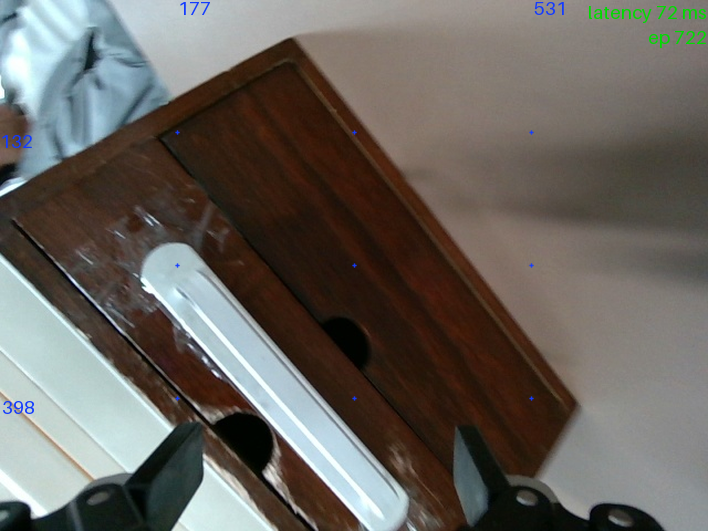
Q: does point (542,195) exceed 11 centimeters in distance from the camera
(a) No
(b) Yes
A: (b)
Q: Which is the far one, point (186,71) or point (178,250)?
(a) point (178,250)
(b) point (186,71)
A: (b)
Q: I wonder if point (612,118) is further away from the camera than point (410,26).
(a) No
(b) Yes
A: (a)
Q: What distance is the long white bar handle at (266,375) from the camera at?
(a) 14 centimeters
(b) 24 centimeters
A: (b)
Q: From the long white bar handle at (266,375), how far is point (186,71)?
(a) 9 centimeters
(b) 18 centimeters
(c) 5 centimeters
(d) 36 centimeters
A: (d)
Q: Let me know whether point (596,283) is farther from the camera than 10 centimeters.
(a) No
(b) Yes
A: (b)
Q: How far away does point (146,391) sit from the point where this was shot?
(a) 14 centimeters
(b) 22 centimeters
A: (b)
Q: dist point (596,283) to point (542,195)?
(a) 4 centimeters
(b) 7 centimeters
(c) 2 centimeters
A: (b)
